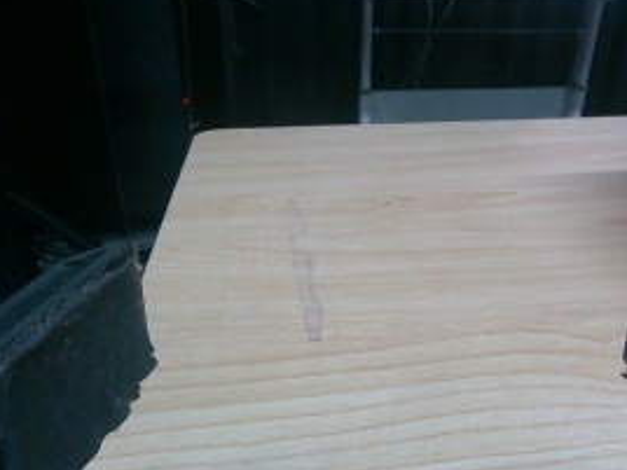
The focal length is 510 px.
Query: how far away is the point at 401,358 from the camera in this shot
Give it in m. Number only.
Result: 0.222
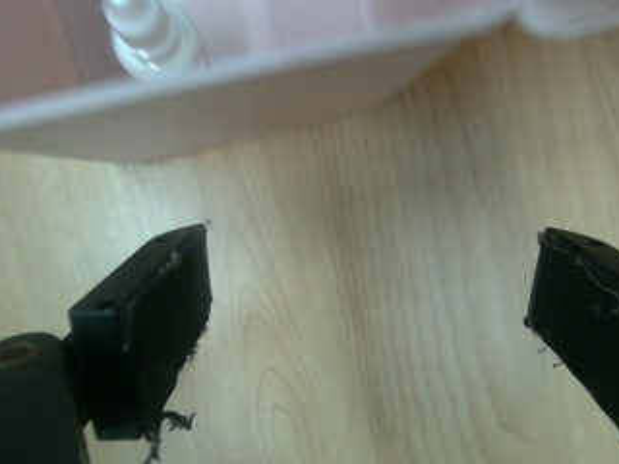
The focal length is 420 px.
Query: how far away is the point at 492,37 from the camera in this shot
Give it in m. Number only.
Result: 0.210
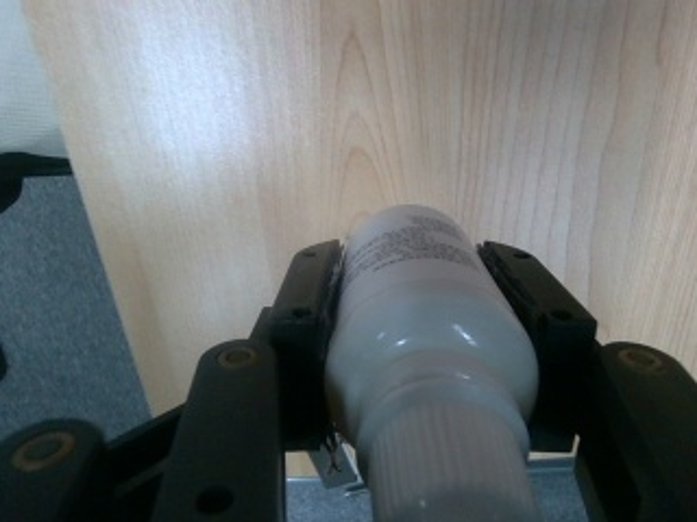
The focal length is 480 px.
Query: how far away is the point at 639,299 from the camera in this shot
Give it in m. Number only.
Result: 0.243
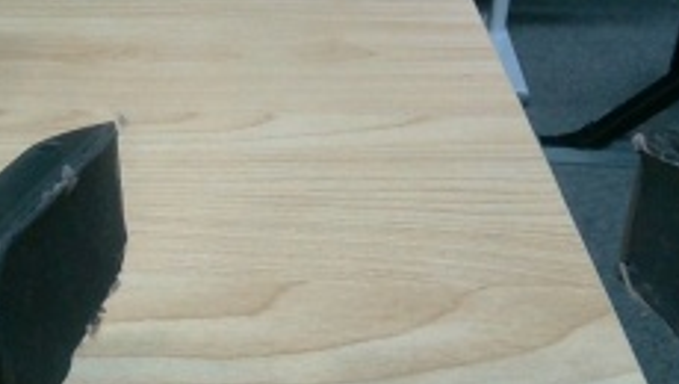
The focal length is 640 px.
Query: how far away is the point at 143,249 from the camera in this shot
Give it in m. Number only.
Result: 0.204
